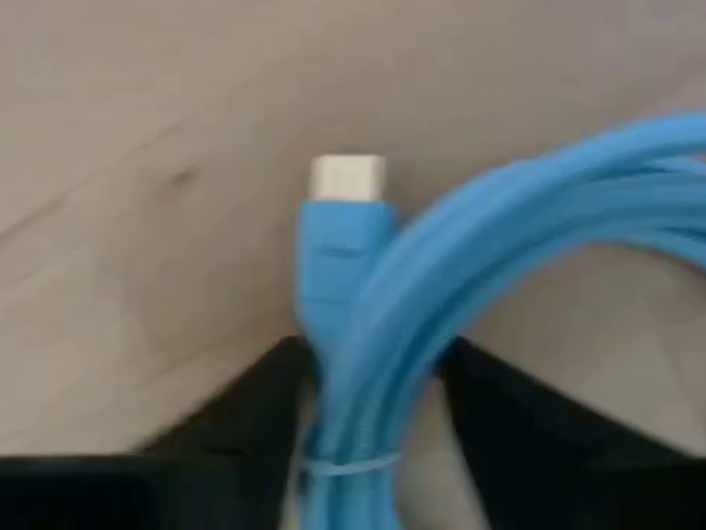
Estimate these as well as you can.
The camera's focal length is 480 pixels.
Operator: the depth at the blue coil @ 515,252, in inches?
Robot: 3.7 in
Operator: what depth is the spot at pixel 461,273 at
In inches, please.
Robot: 3.6 in
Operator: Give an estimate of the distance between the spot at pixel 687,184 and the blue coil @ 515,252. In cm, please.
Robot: 3.3 cm
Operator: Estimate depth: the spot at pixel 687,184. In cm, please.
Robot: 9.1 cm
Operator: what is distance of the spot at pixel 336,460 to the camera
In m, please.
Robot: 0.092 m
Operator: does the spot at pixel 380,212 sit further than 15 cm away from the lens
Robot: no
